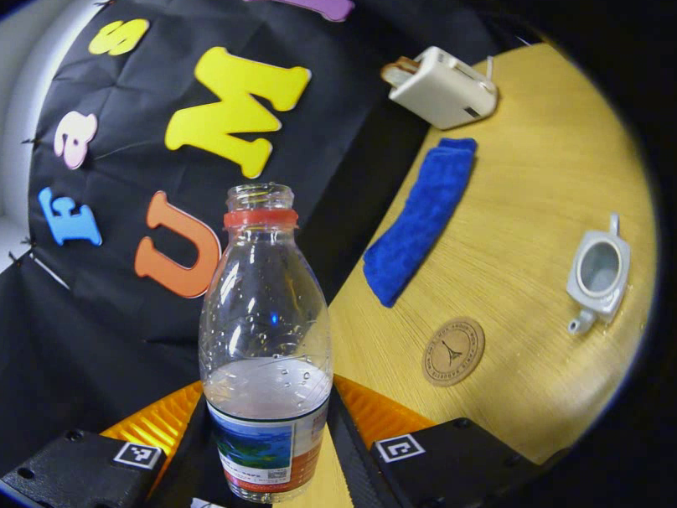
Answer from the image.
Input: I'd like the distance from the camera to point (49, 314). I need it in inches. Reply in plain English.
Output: The distance from the camera to point (49, 314) comes out to 18.1 inches.
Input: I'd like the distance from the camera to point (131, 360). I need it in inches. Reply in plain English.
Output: The distance from the camera to point (131, 360) comes out to 21.4 inches.
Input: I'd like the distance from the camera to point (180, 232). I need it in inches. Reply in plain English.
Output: The distance from the camera to point (180, 232) comes out to 22.5 inches.
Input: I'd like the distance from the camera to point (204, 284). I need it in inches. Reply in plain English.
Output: The distance from the camera to point (204, 284) comes out to 23.9 inches.
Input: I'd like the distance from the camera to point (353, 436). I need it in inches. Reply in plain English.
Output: The distance from the camera to point (353, 436) comes out to 3.0 inches.
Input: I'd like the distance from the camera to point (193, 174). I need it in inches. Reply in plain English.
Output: The distance from the camera to point (193, 174) comes out to 20.8 inches.
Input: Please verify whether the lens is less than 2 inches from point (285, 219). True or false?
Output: False
